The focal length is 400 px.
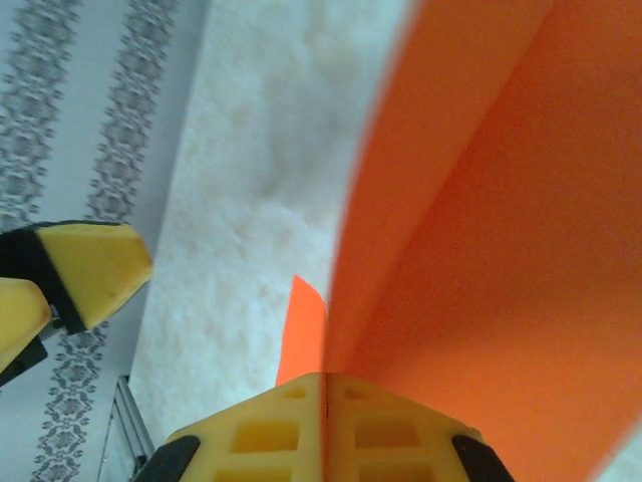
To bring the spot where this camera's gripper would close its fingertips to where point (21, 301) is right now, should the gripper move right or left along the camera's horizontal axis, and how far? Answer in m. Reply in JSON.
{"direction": "left", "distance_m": 0.101}

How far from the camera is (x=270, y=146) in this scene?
384 millimetres

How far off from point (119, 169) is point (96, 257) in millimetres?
543

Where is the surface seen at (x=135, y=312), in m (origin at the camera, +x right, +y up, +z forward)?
(-0.336, -0.122, 0.712)

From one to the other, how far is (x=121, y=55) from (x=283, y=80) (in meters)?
0.42

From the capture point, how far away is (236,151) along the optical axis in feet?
1.48

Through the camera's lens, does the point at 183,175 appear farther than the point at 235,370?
Yes

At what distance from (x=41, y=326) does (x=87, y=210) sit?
596 millimetres

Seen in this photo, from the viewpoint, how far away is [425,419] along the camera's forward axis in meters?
0.07

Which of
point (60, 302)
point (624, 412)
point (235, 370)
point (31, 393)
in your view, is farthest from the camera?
point (31, 393)

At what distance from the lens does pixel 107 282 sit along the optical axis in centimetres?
19.9

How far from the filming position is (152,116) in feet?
2.25

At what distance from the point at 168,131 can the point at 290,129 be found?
43.3 centimetres

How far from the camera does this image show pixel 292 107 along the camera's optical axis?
361 millimetres

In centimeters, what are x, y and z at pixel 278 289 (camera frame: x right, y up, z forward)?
(-3.6, -3.7, 33.2)

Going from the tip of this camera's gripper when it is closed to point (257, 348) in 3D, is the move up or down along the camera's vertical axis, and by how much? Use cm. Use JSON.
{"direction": "down", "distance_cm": 5.5}

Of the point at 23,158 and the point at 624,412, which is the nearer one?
the point at 624,412

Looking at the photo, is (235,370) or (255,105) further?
(255,105)

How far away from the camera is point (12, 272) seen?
0.20 meters

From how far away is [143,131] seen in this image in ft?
2.23

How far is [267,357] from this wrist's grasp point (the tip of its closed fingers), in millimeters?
248

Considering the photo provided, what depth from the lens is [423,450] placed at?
60 mm

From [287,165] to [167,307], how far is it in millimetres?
322

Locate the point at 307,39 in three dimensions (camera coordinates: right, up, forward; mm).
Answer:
(-13, 188, 359)

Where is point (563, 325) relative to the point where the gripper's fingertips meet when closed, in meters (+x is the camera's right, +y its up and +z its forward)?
(0.093, 0.004, 0.057)

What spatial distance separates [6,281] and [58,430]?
711mm

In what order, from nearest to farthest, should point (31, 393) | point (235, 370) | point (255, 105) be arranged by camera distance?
point (235, 370) → point (255, 105) → point (31, 393)
